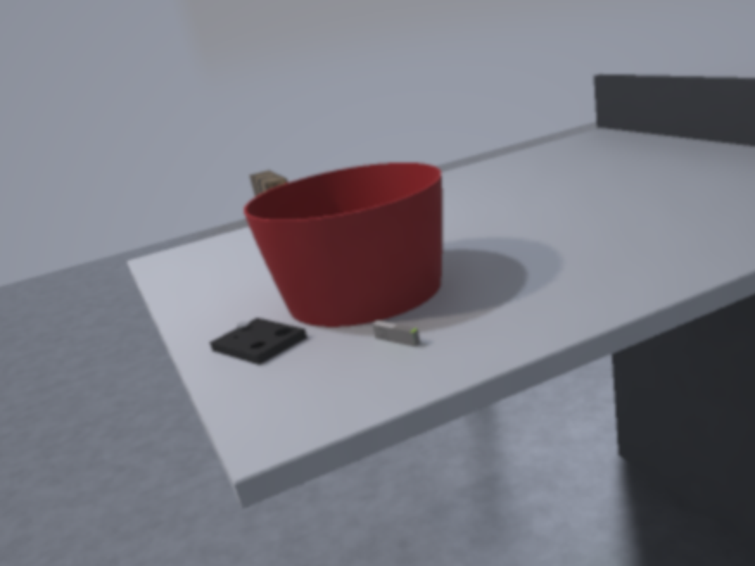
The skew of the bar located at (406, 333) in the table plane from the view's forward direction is 43°.
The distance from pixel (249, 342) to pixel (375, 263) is 7 inches.
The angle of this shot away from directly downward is 70°.
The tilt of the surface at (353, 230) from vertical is 6°.
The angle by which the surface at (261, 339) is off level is 3°.
